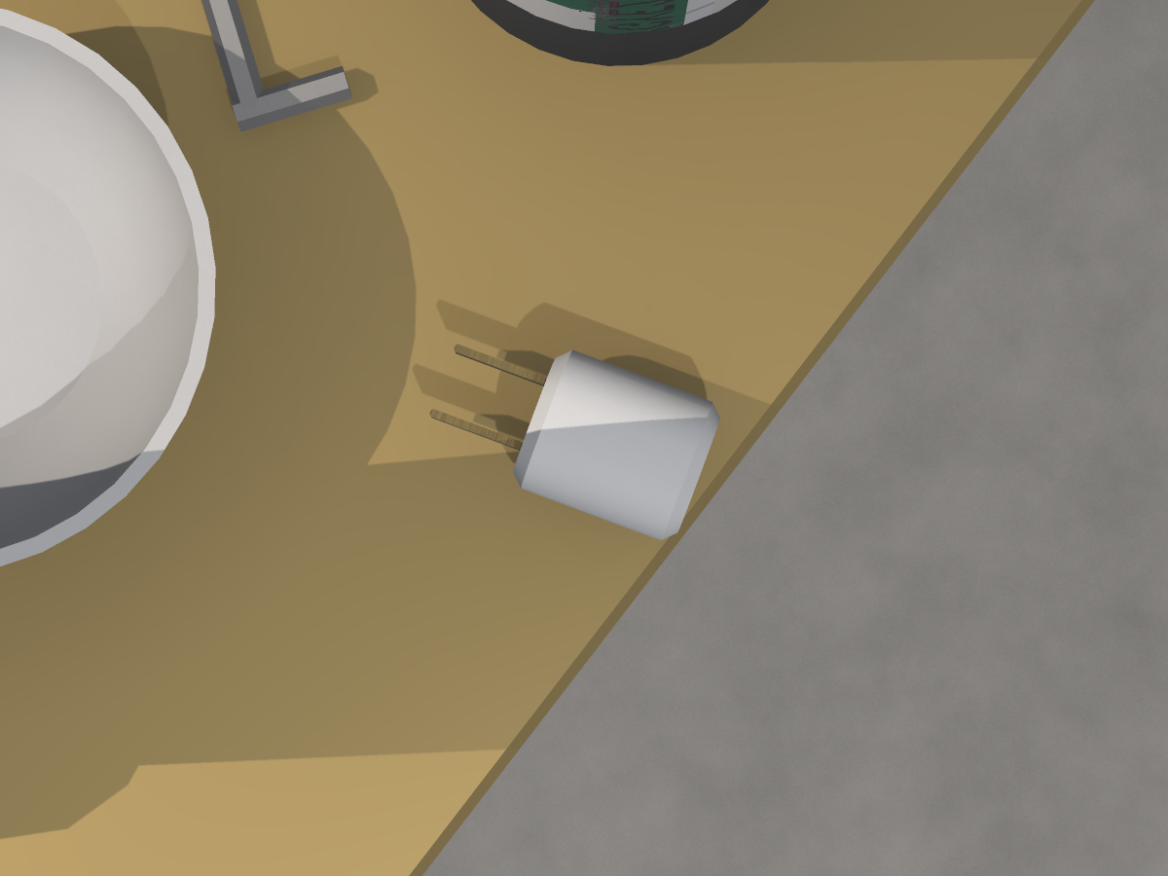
distance from camera to the spot at (238, 486) = 0.66 meters
camera depth of the spot at (218, 351) = 0.66 meters
lens-to-plug located at (607, 442) distance = 0.64 meters
camera-to-spot at (613, 468) distance = 0.64 meters
the spot at (737, 547) distance to camera = 1.45 meters
the spot at (562, 496) observed depth = 0.64 meters
which nearer the spot at (678, 554) or the spot at (187, 255) = The spot at (187, 255)
